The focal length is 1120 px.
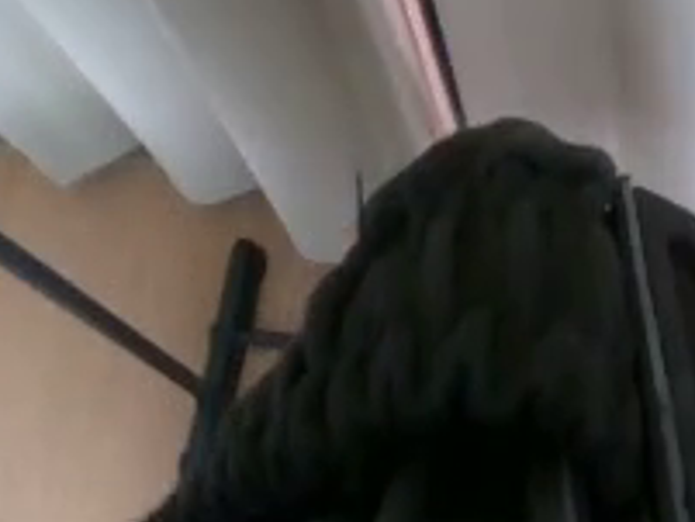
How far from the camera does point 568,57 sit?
0.966 meters

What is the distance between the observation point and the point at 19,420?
1.514 m

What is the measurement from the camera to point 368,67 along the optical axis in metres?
1.026

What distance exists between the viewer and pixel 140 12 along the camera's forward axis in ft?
3.416

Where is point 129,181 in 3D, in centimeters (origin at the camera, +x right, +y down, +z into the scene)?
(-29.1, -10.8, 160.7)

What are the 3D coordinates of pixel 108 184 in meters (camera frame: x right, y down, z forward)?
(-0.320, -0.104, 1.613)

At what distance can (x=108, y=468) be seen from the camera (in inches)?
57.28

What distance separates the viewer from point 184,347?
4.897 ft

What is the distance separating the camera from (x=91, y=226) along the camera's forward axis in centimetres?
159.8

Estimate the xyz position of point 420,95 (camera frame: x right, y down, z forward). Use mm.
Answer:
(67, -142, 973)

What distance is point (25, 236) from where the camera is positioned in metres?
1.616

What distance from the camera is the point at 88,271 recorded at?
157.0cm
